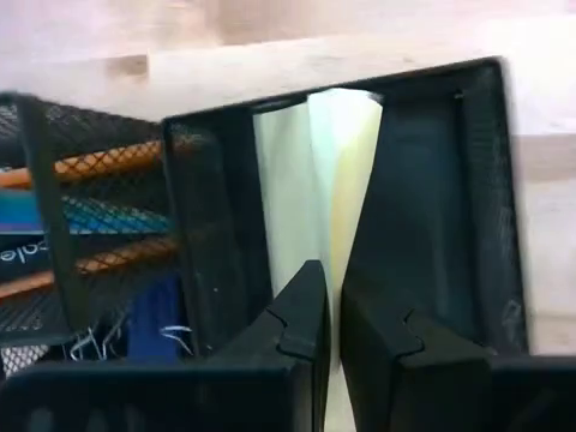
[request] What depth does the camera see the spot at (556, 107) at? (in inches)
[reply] 5.9 in
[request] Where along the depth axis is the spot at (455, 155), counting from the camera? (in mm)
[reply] 155 mm
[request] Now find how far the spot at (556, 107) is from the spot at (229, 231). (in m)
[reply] 0.141 m
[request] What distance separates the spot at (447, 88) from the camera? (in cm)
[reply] 14.8 cm
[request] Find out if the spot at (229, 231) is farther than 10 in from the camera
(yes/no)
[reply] no
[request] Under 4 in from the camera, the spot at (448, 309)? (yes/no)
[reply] no
